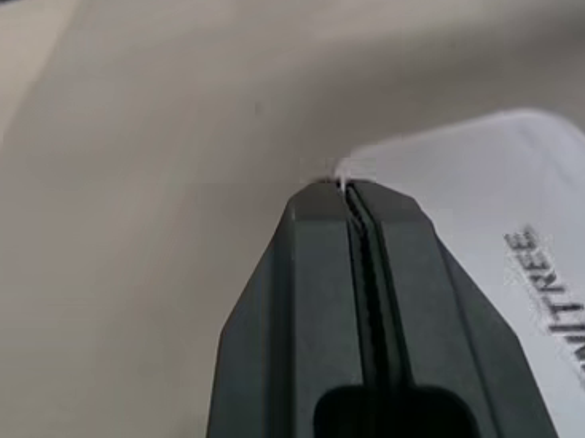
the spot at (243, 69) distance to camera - 356 mm.
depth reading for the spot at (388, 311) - 67 mm.
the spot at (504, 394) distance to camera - 62 mm.
